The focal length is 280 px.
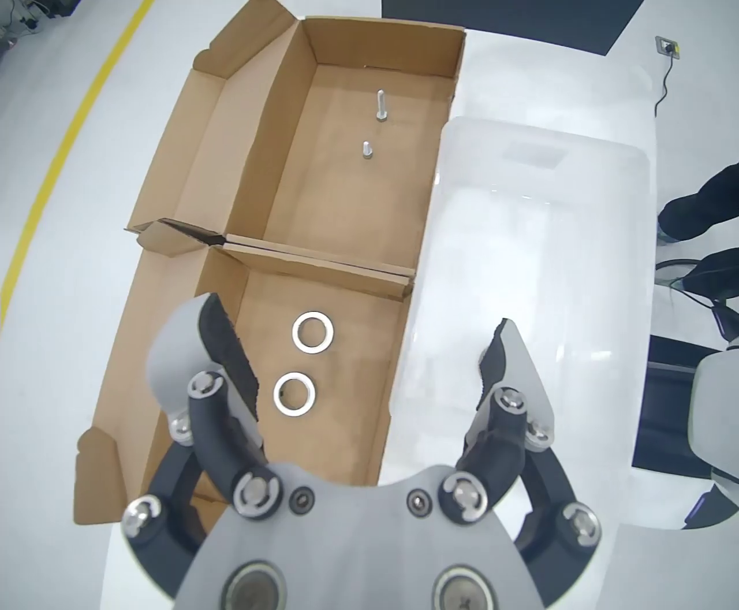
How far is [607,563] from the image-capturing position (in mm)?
267

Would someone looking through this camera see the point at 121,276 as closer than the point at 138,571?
No

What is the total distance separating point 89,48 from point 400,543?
2.617 m

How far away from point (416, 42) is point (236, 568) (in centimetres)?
49.4

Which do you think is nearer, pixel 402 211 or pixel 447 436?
pixel 447 436

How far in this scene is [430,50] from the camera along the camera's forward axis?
0.340 metres

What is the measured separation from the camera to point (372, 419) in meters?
0.317

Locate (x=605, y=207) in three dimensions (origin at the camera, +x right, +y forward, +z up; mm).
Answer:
(303, 324, 125)

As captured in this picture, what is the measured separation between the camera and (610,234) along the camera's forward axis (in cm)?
32.0

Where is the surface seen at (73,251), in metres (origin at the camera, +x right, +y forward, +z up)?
(-1.317, 1.184, 0.261)

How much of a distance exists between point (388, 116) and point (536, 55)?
0.794 ft

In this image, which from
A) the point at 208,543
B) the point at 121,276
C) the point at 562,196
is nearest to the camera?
the point at 208,543

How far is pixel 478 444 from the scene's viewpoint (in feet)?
0.247

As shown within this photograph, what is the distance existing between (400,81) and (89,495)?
2.147 feet

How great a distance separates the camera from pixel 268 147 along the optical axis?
0.340 m

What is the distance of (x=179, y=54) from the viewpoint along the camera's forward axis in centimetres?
132.3

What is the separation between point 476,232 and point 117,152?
5.686 ft

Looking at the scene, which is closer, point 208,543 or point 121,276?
point 208,543

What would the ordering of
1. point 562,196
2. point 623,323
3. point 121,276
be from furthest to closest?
point 121,276 → point 562,196 → point 623,323

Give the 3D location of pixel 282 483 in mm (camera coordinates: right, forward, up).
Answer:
(-18, 61, -39)

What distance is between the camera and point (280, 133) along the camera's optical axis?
0.355m

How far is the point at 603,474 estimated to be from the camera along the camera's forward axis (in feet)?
0.933
